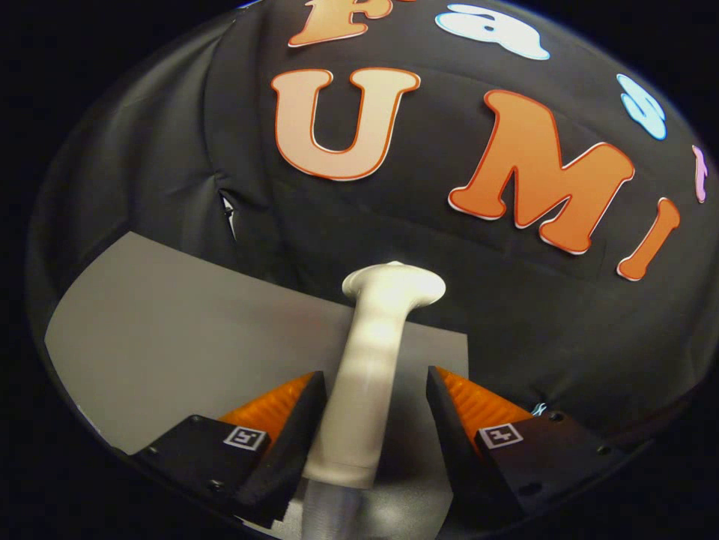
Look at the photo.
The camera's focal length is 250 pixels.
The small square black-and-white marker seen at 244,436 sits 64 millimetres from the camera.
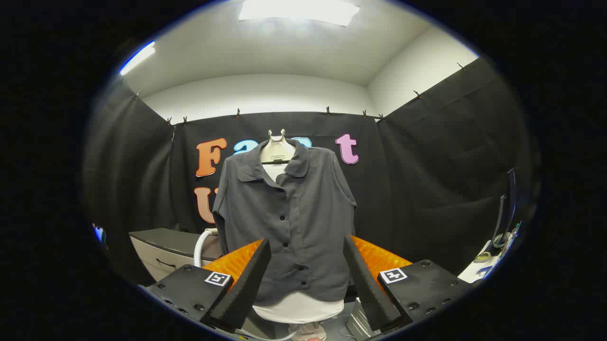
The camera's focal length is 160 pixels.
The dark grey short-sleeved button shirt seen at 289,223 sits 450 millimetres from the camera.
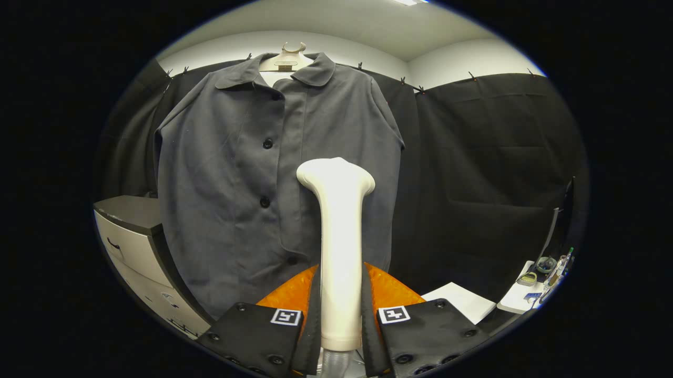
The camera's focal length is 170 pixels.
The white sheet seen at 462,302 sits 522 millimetres from the camera.
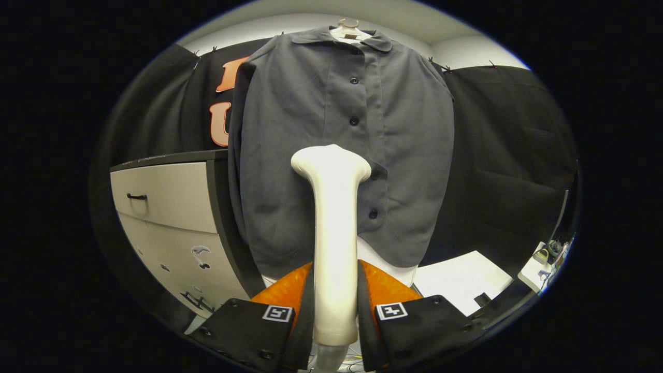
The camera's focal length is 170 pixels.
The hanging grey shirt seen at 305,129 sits 247 millimetres from the camera.
